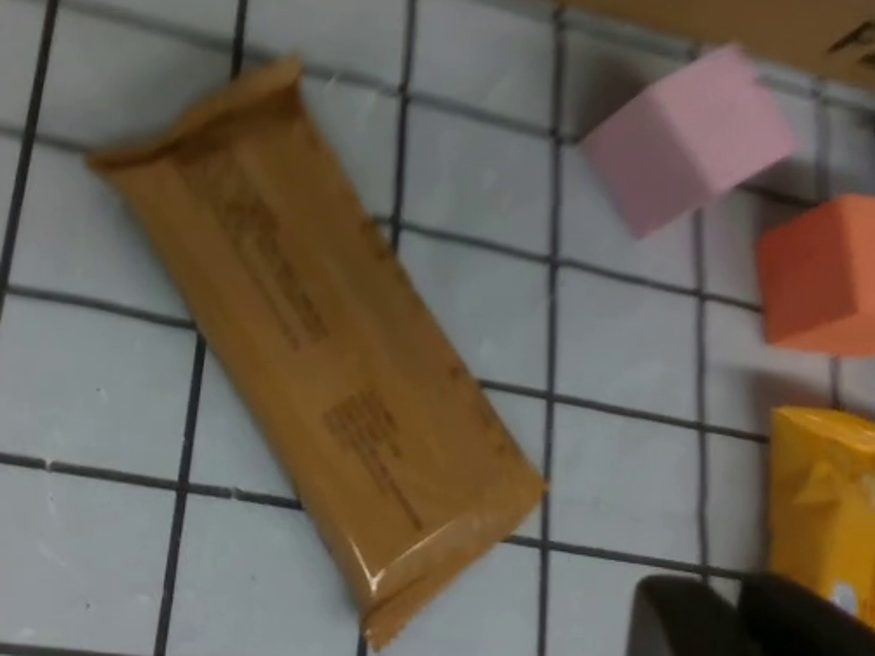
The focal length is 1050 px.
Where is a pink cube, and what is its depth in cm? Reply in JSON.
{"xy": [706, 128], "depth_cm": 29.0}
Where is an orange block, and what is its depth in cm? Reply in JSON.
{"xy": [814, 259], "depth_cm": 30.6}
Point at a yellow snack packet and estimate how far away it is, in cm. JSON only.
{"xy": [823, 451], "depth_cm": 29.9}
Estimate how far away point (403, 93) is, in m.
0.304
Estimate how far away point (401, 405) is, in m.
0.259
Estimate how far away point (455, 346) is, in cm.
28.8
